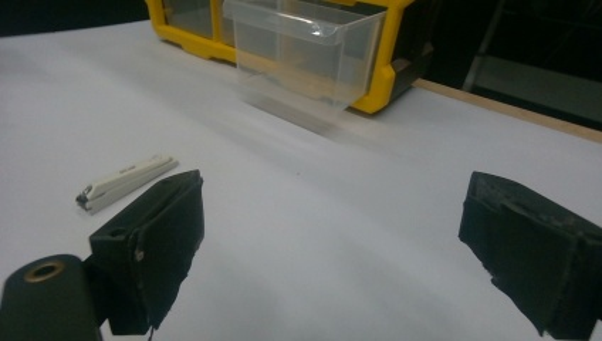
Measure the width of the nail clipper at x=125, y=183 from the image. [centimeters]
1.6 cm
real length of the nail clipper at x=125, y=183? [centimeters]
6.7 cm
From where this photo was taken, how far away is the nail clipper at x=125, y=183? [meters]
0.215 m
